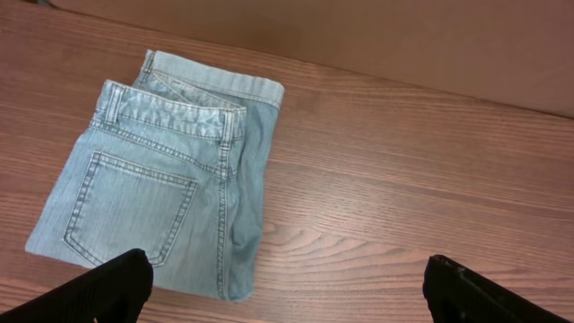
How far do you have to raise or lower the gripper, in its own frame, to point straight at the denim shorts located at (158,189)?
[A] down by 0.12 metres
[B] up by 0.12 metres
A
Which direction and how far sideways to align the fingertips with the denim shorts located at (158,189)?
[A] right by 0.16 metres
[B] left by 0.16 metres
B
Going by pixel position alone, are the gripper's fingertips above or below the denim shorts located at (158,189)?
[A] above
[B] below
B
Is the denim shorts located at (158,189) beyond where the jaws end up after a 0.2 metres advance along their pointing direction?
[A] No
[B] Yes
B
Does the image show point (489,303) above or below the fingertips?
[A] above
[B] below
B
